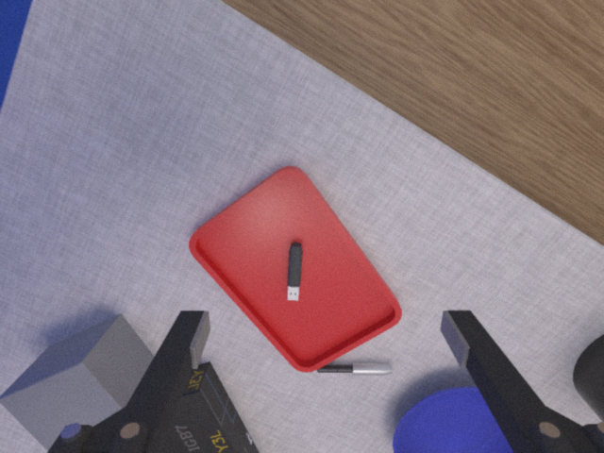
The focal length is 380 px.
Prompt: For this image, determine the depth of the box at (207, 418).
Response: 306 millimeters

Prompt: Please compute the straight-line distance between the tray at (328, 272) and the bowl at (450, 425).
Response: 190 millimeters

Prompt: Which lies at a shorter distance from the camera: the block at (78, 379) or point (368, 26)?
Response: the block at (78, 379)

